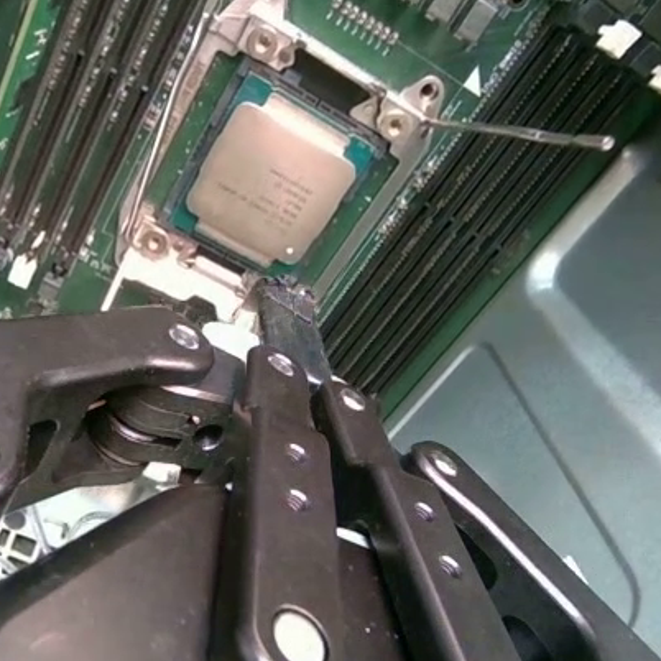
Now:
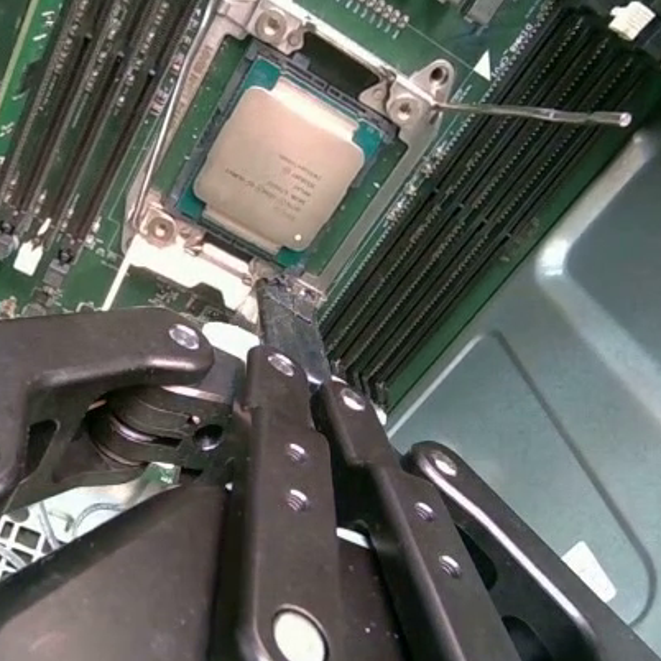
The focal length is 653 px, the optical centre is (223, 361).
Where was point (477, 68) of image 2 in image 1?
[467, 84]
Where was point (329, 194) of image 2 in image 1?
[321, 208]
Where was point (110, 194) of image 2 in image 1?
[104, 208]
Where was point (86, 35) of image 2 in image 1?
[79, 52]
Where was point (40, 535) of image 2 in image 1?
[35, 542]
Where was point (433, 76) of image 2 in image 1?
[423, 92]
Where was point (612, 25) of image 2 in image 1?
[599, 44]
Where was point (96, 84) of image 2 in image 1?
[89, 100]
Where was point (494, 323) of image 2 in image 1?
[485, 335]
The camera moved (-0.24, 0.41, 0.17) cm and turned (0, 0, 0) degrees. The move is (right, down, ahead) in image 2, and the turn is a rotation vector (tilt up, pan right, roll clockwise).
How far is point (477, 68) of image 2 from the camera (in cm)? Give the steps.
Match in image 1: (467, 84)
Lens distortion: small
With the camera's turn undone = (467, 84) rotated by (0, 0, 0) degrees = (467, 84)
Parallax in y = 84 - 68 = 16 px
Pixels from centre = 84 - 361 = -277 px
Depth = (focal length · move down - pixels from centre · move ahead) / parallax = (653 · 0.41 - (-277) · 0.17) / 16 = (267.73 - (-47.09)) / 16 = 314.82 / 16 = 19.7 cm
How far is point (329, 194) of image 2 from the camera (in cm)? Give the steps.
Match in image 1: (321, 208)
Lens distortion: small
With the camera's turn undone = (321, 208) rotated by (0, 0, 0) degrees = (321, 208)
Parallax in y = 208 - 194 = 14 px
Pixels from centre = 208 - 361 = -153 px
Depth = (focal length · move down - pixels from centre · move ahead) / parallax = (653 · 0.41 - (-153) · 0.17) / 14 = (267.73 - (-26.01)) / 14 = 293.74 / 14 = 21.0 cm
